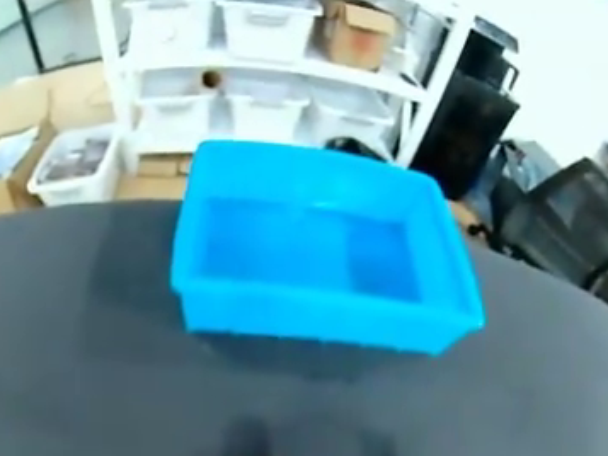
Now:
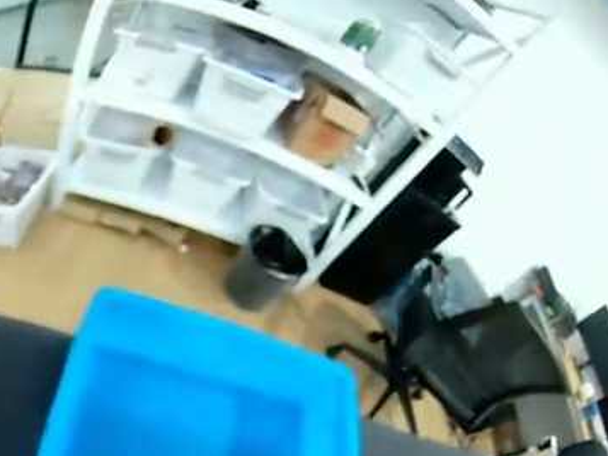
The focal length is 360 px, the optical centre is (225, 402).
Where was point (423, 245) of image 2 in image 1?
[491, 131]
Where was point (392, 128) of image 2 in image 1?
[420, 24]
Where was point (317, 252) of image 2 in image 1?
[395, 155]
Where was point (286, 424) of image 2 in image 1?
[394, 241]
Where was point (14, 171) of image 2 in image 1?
[82, 150]
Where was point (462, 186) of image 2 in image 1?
[507, 66]
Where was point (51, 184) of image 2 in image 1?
[122, 150]
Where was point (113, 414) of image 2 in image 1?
[237, 242]
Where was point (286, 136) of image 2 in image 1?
[325, 51]
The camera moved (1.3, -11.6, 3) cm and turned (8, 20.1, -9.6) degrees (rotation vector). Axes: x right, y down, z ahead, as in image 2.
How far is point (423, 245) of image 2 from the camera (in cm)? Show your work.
Same point in image 1: (491, 131)
Lens distortion: too large to triangulate
Depth ≈ 128.6 cm
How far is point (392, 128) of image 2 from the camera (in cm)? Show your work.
Same point in image 1: (420, 24)
Lens distortion: too large to triangulate
Depth ≈ 108.8 cm
